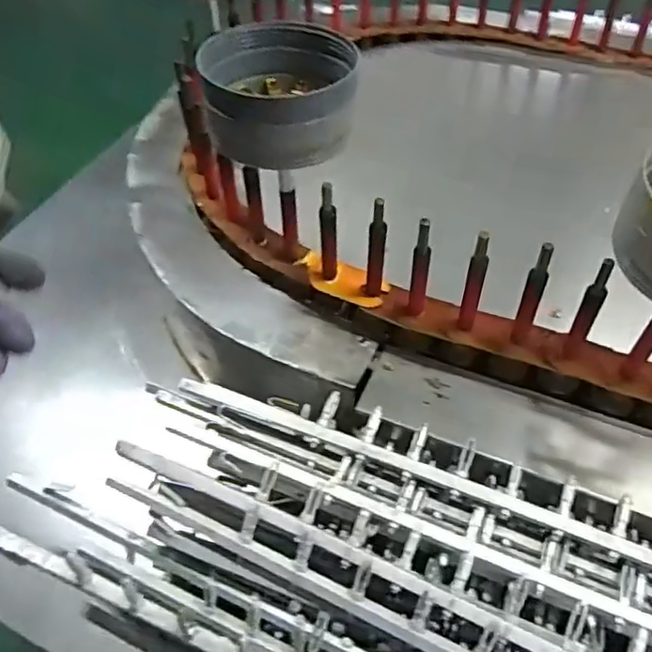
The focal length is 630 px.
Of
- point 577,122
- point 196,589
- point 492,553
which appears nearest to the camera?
point 492,553

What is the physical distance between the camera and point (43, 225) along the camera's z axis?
1122 mm

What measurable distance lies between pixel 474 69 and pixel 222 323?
719 millimetres

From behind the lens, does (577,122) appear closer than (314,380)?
No

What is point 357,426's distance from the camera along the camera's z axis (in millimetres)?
643

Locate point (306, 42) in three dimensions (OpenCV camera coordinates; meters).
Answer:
(-0.017, -0.252, 0.555)

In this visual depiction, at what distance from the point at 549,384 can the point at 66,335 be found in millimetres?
665

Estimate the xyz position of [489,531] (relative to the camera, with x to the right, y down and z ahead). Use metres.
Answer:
(0.147, 0.183, 0.564)

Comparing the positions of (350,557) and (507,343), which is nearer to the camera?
(350,557)

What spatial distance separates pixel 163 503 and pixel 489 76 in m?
0.920

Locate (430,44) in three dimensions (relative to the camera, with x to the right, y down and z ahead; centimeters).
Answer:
(18.6, -49.9, 110.3)

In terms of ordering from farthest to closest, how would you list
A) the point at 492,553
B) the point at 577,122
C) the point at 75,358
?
the point at 577,122
the point at 75,358
the point at 492,553

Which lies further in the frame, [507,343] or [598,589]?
[507,343]

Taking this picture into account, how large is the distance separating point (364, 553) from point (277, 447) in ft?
0.474

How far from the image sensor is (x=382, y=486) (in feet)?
1.970

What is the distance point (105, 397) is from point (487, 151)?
0.802m

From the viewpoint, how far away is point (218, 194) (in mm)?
753

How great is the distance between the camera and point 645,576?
1.768 feet

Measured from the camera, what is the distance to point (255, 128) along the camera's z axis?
1.739 ft

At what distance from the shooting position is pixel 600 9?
0.974 metres

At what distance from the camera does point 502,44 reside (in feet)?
3.530

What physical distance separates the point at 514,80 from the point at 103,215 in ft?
2.578

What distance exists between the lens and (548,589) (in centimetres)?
52.4
